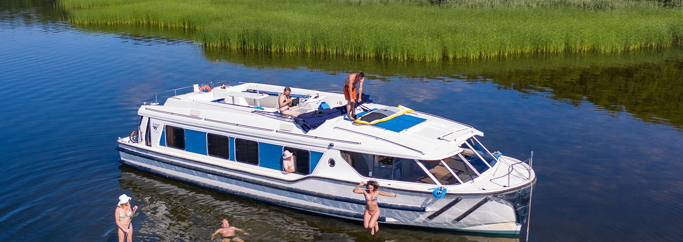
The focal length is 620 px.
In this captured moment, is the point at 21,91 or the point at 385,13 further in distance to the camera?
the point at 385,13

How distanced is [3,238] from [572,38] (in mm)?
31097

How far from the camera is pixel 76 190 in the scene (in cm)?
1614

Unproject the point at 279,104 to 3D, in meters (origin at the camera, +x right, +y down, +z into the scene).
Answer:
(-1.52, -0.39, 15.14)

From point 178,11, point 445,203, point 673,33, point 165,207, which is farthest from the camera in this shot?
point 178,11

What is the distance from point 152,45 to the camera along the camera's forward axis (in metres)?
40.2

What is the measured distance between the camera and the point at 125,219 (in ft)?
40.8

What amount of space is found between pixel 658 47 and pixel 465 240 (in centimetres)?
3052

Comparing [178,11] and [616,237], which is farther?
[178,11]

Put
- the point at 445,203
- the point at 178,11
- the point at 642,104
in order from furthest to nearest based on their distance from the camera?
the point at 178,11 > the point at 642,104 > the point at 445,203

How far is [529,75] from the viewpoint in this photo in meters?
30.2

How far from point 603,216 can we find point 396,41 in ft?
66.6

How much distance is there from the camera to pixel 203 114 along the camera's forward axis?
52.4 ft

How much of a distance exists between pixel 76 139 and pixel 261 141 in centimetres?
837

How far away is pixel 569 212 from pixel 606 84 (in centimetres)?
1588

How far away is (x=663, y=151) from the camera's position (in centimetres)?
1841

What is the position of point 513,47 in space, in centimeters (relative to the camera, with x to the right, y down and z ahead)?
(955, -410, 3415)

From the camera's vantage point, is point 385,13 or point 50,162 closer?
point 50,162

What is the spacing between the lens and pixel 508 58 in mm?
34090

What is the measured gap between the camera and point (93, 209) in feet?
49.5

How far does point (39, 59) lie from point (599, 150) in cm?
2957

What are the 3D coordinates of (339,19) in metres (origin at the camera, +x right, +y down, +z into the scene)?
(-0.10, -6.65, 40.60)

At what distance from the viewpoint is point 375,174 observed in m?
13.6
